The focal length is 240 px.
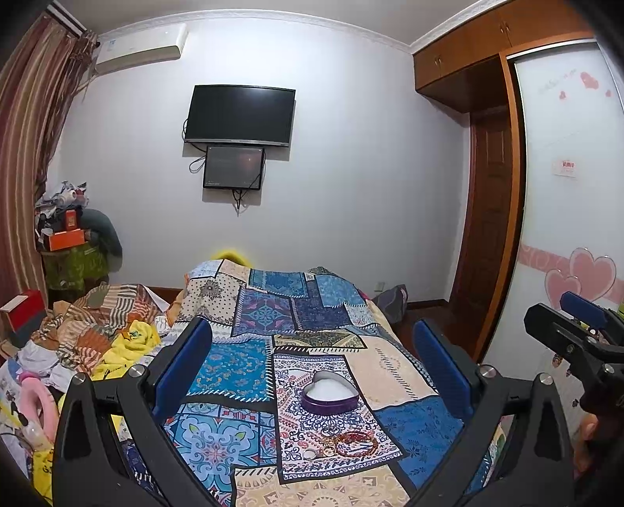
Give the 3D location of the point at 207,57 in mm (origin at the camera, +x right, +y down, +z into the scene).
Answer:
(-803, -1491, 1259)

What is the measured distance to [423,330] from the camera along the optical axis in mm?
99

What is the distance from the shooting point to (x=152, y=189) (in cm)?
142.4

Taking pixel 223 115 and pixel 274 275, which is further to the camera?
pixel 223 115

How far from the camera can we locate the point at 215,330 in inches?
26.40

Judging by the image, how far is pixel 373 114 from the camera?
1.660m

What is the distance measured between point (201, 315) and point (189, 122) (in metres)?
1.344

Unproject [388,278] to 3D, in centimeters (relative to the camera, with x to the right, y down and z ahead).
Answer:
(67.2, 22.3, 204.8)

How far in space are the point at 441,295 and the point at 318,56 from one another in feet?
8.343

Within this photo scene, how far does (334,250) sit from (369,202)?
1.520 ft

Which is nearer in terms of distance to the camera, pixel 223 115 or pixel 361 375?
pixel 361 375

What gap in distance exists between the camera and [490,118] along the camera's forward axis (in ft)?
4.983

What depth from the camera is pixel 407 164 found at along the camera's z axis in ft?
5.993

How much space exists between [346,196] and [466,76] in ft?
4.586

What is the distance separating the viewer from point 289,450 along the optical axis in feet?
0.897

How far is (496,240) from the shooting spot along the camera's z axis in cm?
160.6

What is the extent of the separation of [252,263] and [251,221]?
308 mm

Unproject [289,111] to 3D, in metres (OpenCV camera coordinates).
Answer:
(-0.157, -0.978, 1.461)

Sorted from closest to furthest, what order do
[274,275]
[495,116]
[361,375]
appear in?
1. [361,375]
2. [274,275]
3. [495,116]

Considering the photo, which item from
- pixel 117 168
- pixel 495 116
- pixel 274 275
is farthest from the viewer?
pixel 495 116

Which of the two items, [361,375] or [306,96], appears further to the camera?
[306,96]

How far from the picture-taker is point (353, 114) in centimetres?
163.1

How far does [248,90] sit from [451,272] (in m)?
2.440
